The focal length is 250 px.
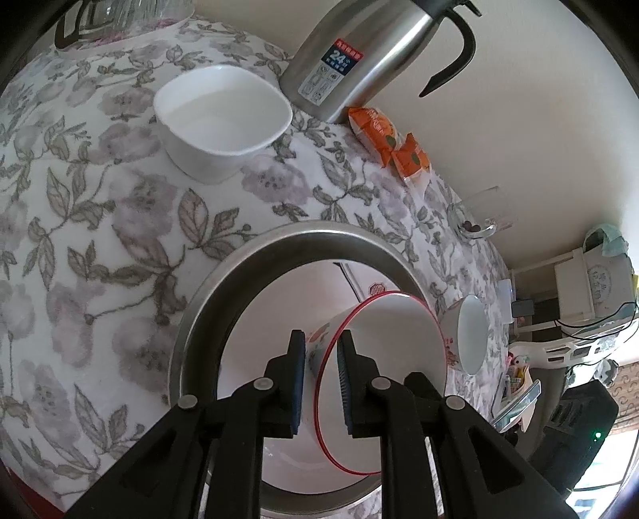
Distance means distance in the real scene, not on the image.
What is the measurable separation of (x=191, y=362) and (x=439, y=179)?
516 mm

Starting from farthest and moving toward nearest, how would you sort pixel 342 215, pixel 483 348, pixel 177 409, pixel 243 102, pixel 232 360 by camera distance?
pixel 483 348
pixel 342 215
pixel 243 102
pixel 232 360
pixel 177 409

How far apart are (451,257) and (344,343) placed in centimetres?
35.9

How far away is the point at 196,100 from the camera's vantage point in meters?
0.171

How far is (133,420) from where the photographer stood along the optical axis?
121 millimetres

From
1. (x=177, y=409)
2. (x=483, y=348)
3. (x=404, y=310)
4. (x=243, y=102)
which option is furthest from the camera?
(x=483, y=348)

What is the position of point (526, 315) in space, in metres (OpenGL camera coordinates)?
(0.522, -0.104, -0.446)

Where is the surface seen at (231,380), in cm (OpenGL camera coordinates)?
(-5.0, -6.0, -12.4)

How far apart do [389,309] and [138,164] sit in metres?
0.240

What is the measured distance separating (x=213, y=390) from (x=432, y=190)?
454 mm

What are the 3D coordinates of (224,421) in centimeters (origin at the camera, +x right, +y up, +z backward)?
(-3.1, -4.8, -6.5)

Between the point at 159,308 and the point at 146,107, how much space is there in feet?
0.694

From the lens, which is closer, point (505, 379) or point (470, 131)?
point (470, 131)

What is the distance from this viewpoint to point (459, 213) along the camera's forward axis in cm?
39.4

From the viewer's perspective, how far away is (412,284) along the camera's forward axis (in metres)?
0.211

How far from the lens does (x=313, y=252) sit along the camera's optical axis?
166 millimetres

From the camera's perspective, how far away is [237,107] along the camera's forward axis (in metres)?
0.198

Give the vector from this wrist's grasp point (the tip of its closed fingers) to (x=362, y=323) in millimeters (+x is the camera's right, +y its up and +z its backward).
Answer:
(30, 1, -33)

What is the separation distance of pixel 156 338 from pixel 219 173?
0.465 feet

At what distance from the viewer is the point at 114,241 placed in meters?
0.142

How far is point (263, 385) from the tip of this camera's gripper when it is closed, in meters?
0.056

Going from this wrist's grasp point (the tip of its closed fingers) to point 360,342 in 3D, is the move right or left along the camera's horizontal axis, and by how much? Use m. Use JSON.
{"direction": "right", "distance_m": 0.030}

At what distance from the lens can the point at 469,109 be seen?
1.056 feet

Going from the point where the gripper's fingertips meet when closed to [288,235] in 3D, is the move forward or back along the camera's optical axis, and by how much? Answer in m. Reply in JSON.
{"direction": "forward", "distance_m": 0.025}

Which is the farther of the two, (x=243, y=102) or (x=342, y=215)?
(x=342, y=215)

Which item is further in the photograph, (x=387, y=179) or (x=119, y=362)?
(x=387, y=179)

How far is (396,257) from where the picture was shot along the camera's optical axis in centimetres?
20.4
